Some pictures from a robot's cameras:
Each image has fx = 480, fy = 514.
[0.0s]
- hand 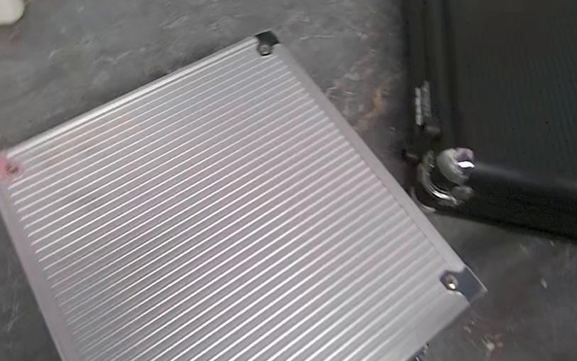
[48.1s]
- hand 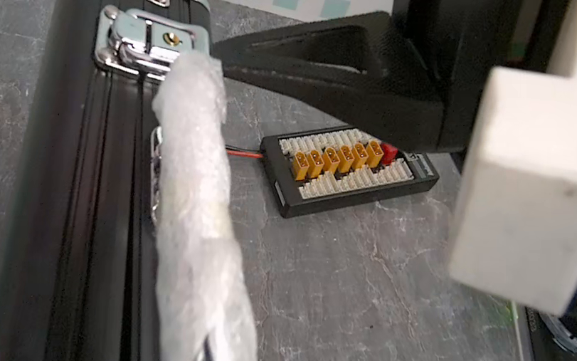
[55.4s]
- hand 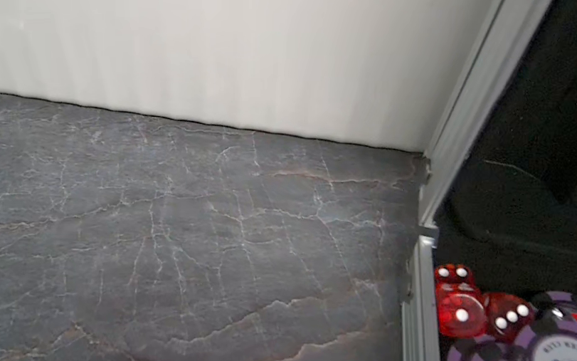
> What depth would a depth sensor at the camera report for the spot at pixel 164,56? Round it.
9 in
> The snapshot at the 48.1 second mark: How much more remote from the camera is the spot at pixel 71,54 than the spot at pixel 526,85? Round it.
2 in
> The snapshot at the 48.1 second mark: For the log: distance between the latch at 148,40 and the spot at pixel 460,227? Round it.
5 in
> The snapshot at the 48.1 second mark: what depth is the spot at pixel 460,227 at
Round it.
4 in
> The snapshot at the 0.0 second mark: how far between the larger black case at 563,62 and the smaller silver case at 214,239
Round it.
11 in
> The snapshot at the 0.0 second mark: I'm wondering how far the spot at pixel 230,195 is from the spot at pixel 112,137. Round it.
3 in
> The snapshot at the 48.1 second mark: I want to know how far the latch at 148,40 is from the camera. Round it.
6 in
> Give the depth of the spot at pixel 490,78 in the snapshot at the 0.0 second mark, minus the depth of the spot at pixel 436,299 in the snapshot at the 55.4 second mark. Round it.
5 in
